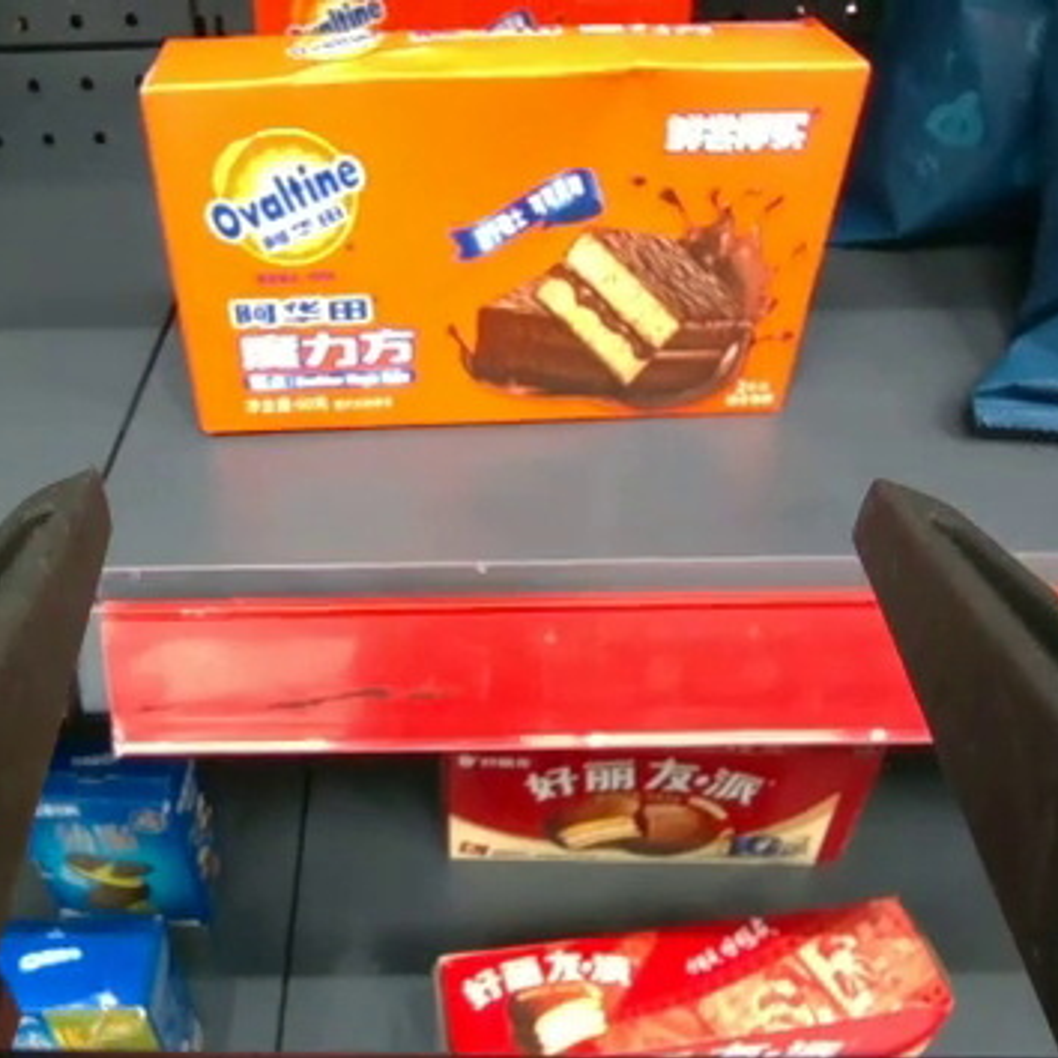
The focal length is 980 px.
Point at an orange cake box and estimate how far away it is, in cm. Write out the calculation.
Pixel: (494, 219)
Edges: (167, 237), (833, 212)
Size in the image = √((833 − 167)² + (237 − 212)²) = 666 px
Real size ≈ 17.8 cm
Distance from the camera = focal length × real size / size in the image = 980 × 17.8 / 666 = 26.2 cm
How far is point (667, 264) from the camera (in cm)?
26.7
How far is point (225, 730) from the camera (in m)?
0.26
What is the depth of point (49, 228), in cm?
43.8
